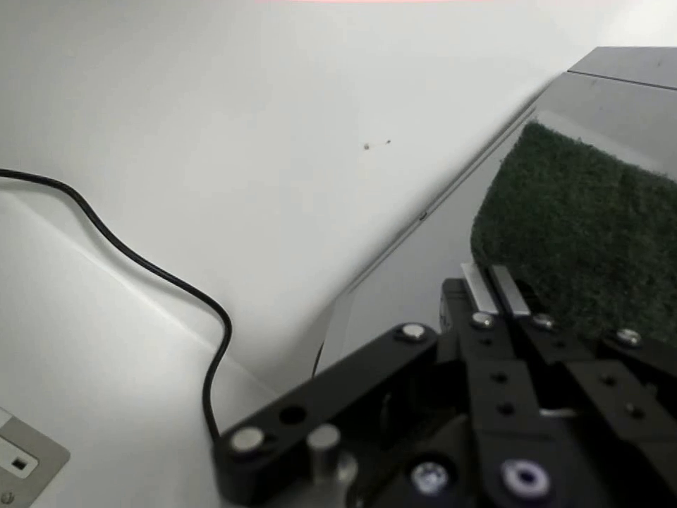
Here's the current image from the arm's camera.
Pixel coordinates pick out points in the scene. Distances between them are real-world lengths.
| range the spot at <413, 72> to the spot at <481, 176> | 0.101 metres |
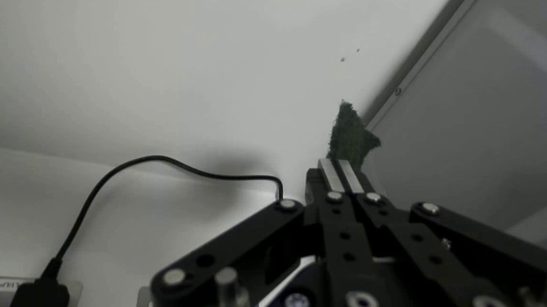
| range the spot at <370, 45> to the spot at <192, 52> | 0.193 metres |
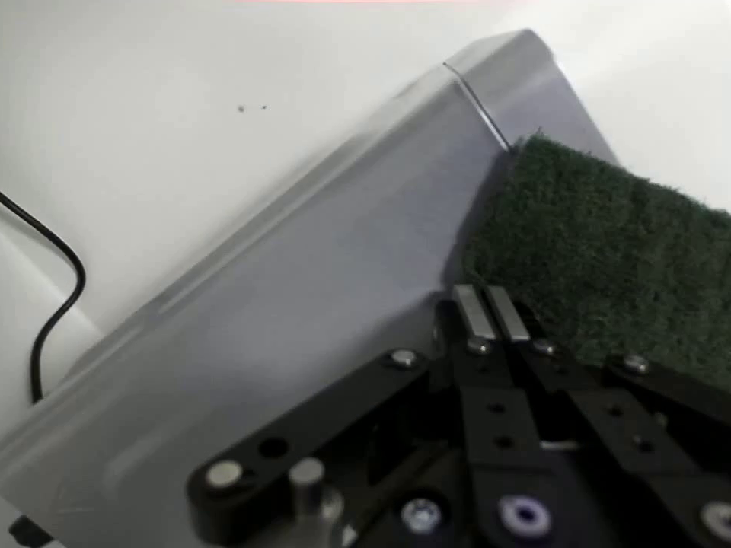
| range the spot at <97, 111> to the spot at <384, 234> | 0.354 metres |
